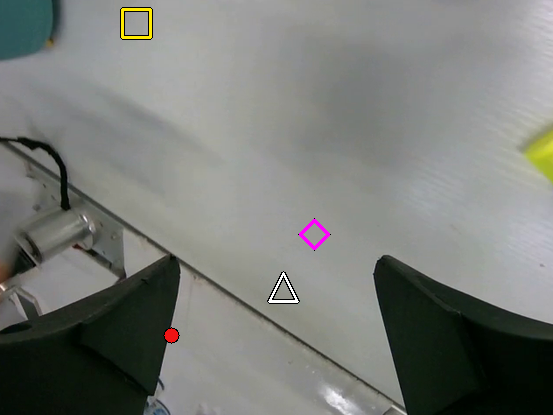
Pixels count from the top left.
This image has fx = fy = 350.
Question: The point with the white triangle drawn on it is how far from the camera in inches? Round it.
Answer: roughly 15 inches

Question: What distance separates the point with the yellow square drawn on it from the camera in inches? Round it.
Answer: roughly 12 inches

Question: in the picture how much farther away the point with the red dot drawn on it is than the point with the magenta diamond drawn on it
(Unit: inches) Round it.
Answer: roughly 9 inches

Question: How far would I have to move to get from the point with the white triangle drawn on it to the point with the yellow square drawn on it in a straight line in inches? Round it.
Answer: roughly 12 inches

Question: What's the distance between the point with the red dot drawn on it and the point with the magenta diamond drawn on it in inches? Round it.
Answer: roughly 15 inches

